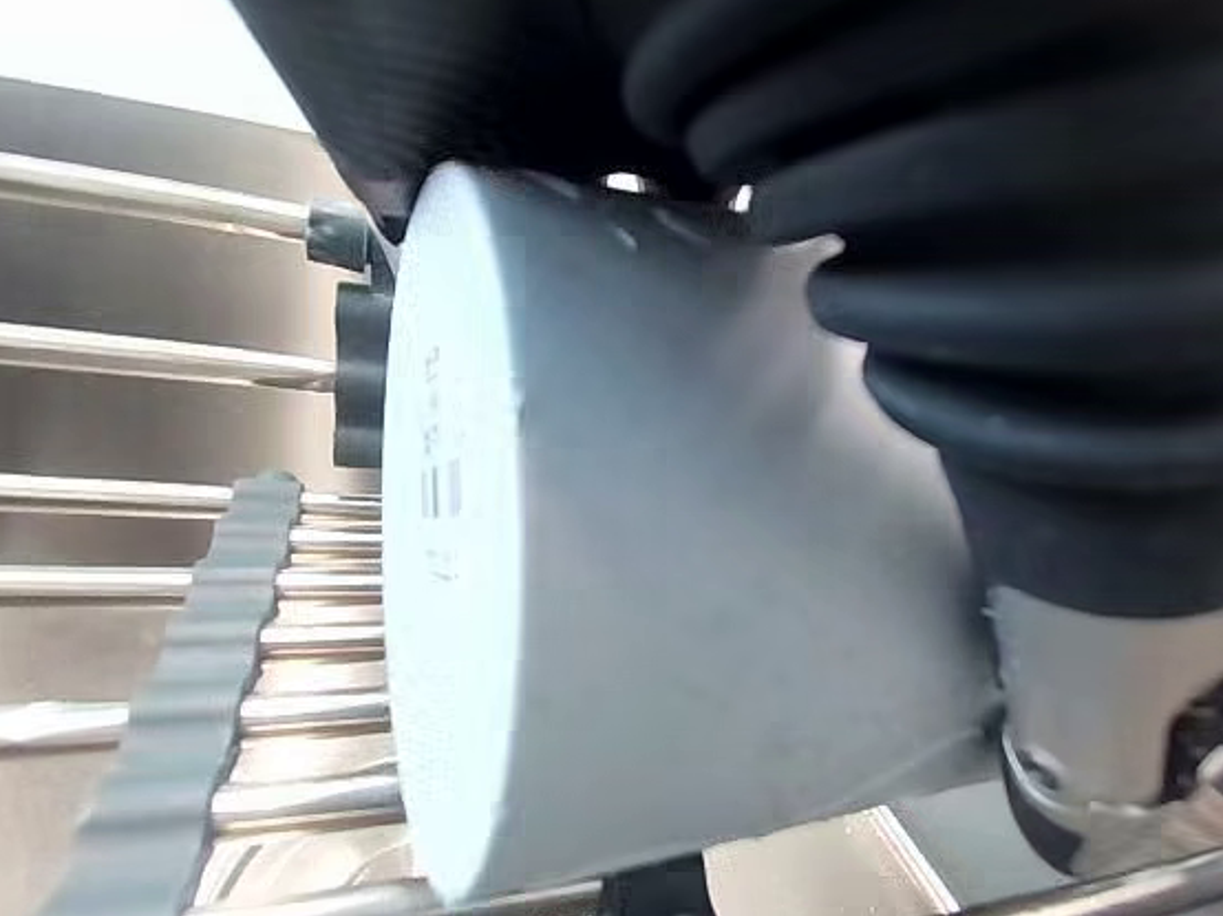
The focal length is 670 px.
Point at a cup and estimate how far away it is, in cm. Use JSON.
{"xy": [625, 590], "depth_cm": 6.4}
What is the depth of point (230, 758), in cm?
6.0
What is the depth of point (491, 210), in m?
0.07
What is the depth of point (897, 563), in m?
0.08
